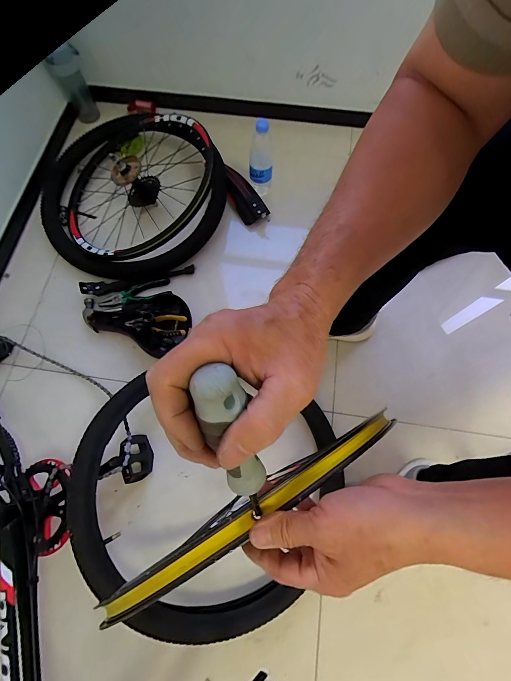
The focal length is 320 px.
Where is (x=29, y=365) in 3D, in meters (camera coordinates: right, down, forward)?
(-0.541, 0.061, 0.766)

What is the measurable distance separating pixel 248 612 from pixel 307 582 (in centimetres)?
45.3

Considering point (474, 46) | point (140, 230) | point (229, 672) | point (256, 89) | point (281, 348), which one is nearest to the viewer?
point (281, 348)

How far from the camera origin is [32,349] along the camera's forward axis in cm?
76.2

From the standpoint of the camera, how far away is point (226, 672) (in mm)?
590

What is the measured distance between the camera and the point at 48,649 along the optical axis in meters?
0.70

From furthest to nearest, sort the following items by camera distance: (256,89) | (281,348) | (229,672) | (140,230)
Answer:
(256,89) > (140,230) > (229,672) > (281,348)

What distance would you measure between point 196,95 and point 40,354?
0.86 m

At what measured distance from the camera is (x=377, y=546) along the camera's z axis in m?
0.22

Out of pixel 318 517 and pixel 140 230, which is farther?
pixel 140 230

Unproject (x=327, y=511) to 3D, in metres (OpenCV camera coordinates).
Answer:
(0.054, 0.128, 0.239)

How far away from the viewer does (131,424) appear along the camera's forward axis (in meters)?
0.70

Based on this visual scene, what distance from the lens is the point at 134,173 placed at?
773 millimetres

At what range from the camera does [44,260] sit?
2.792ft

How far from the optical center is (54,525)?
1.878 ft

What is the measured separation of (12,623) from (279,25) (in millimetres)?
1347

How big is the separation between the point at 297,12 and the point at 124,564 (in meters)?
1.32

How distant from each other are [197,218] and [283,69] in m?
0.56

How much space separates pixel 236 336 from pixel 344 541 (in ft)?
0.55

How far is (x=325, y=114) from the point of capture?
89.7cm

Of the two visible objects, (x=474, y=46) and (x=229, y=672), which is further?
(x=229, y=672)

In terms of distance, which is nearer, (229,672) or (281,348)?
(281,348)

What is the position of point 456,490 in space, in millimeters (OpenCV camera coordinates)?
(152, 114, 243)
